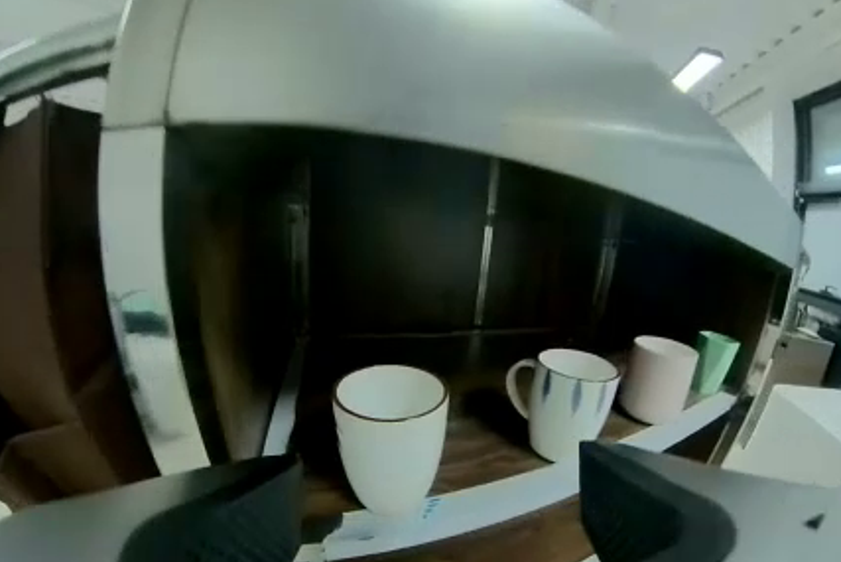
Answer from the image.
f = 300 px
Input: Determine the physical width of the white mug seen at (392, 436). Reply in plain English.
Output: The white mug seen at (392, 436) measures 0.071 meters across.
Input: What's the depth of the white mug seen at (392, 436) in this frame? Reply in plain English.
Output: The distance between the camera and the white mug seen at (392, 436) comes out to 0.174 meters.
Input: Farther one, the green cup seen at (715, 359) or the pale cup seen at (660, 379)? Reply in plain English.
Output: As for the green cup seen at (715, 359) and the pale cup seen at (660, 379), the farther away is the green cup.
